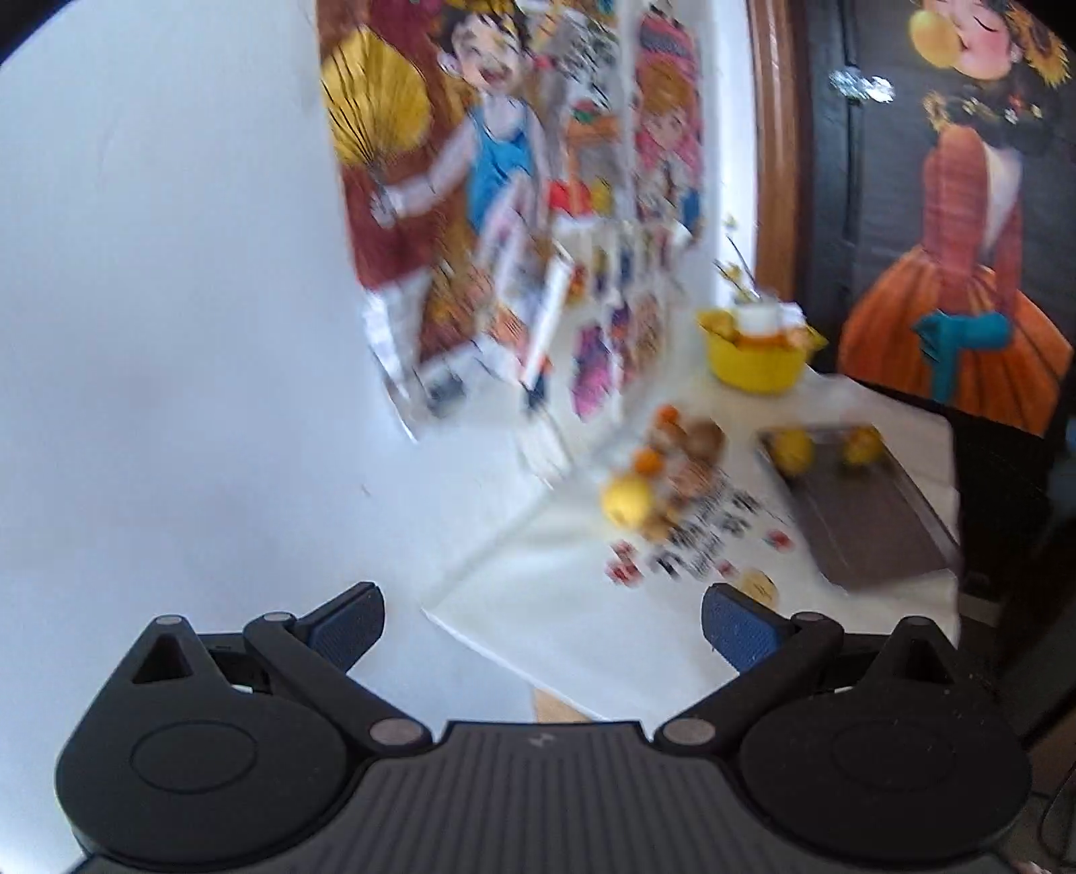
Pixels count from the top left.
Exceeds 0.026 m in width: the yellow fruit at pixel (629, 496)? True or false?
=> True
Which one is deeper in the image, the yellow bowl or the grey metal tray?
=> The yellow bowl
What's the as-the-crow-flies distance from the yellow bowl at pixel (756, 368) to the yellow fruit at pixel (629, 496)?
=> 0.366 m
